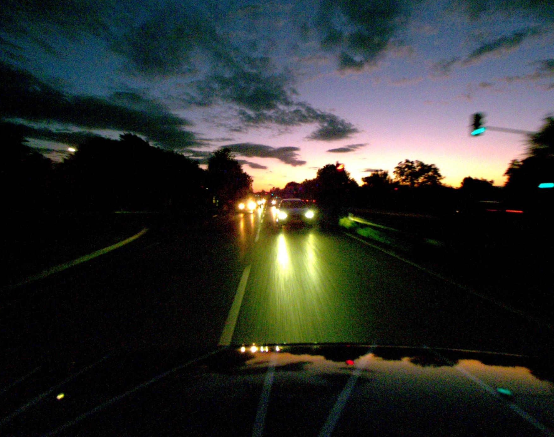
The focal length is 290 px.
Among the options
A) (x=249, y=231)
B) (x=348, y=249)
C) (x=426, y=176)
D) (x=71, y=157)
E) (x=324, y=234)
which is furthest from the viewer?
(x=426, y=176)

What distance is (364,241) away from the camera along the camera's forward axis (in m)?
9.76

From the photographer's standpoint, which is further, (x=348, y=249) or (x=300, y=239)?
(x=300, y=239)

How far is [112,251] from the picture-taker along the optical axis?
9.24 meters

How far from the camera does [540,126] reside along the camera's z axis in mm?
20342

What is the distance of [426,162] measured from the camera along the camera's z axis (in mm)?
65978

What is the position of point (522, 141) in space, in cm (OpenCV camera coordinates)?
(1928, -605, 2197)

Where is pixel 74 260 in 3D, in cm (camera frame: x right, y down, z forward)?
(-524, 109, 751)

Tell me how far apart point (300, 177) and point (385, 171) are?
60.9 ft

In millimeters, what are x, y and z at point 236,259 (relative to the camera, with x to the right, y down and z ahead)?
(-1111, 1123, 7905)

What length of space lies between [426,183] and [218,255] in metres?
66.4

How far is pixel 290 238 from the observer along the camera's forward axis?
437 inches

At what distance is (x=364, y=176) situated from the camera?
5392cm

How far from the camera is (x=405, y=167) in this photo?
68704 millimetres

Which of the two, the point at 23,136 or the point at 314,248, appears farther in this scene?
the point at 23,136

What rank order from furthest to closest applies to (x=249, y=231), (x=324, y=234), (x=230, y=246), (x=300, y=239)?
(x=249, y=231)
(x=324, y=234)
(x=300, y=239)
(x=230, y=246)

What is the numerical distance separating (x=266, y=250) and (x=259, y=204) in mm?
38251

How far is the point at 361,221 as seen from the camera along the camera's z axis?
1156cm

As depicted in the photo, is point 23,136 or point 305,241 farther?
point 23,136

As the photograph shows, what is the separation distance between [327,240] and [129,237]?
756 centimetres

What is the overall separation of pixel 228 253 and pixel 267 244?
70.5 inches

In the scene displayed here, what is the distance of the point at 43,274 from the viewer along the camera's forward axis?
622cm

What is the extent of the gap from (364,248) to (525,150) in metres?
21.3
